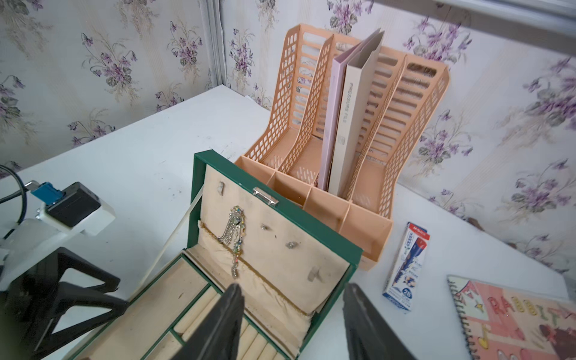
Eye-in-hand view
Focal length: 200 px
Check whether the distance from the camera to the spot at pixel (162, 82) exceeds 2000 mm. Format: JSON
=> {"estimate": false}
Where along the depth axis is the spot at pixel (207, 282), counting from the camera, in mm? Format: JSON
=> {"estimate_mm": 307}
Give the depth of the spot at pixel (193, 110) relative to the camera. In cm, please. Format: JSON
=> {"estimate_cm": 65.9}
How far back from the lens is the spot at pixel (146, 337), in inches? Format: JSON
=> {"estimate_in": 10.4}
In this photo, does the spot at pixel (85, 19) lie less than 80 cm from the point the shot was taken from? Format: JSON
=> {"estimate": true}
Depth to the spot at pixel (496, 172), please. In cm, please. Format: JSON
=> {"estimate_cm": 46.6}
